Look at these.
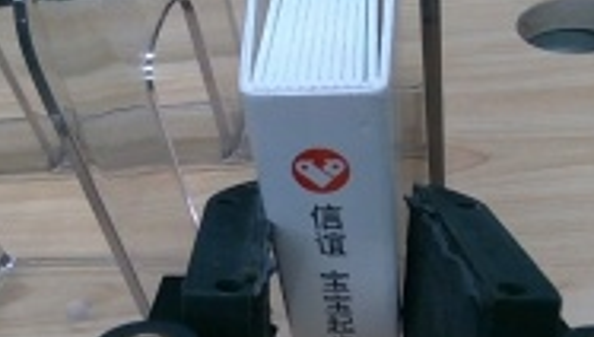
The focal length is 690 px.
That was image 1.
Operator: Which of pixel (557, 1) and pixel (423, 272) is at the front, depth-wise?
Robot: Pixel (423, 272)
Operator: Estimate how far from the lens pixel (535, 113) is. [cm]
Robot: 27.4 centimetres
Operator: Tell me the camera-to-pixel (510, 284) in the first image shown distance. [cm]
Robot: 7.6 centimetres
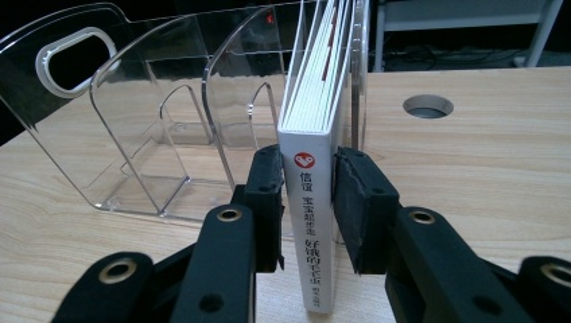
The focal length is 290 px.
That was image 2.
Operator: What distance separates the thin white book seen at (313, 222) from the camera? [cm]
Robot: 11.5 centimetres
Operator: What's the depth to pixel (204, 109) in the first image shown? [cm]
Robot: 30.9 centimetres
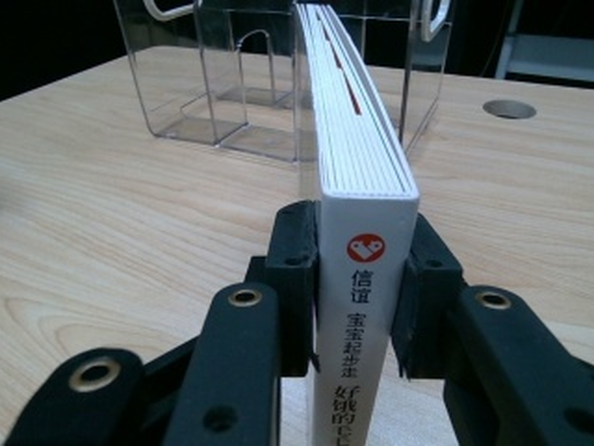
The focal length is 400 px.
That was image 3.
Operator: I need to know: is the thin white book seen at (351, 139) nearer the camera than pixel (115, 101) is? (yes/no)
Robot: Yes
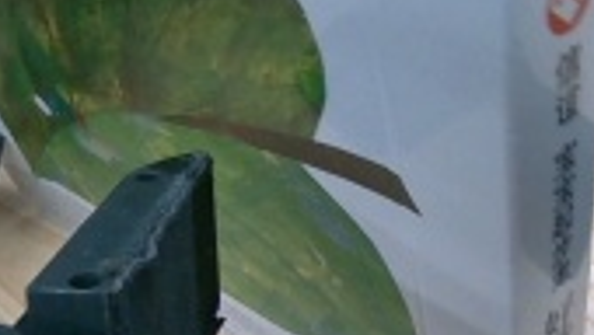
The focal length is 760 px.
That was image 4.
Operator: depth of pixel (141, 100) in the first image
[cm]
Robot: 19.2 centimetres
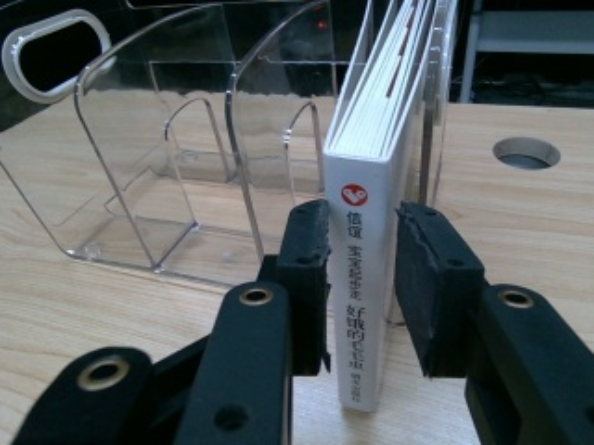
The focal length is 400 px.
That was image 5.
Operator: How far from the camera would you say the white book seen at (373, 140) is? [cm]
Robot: 9.0 centimetres
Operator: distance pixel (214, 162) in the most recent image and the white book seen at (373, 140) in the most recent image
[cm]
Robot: 28.4 centimetres
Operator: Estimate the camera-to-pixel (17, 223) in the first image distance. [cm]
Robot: 27.8 centimetres
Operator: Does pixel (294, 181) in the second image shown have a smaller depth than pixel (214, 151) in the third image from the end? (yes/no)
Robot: Yes
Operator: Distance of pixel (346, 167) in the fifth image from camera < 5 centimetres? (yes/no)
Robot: No
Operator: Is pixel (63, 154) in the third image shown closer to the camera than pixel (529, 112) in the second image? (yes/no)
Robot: No
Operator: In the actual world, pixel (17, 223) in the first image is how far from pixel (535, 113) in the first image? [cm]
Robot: 21.2 centimetres
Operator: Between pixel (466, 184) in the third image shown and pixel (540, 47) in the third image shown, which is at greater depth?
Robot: Pixel (540, 47) in the third image shown
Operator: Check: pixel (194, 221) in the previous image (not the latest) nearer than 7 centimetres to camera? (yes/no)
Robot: No
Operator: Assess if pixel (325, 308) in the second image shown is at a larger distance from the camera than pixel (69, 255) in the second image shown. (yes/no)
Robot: No
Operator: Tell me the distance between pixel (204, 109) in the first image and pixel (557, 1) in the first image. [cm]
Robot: 17.5 centimetres
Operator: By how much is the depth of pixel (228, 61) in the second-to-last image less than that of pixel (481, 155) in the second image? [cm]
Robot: 14.9 centimetres
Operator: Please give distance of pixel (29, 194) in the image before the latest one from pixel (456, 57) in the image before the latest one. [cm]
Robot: 18.9 centimetres
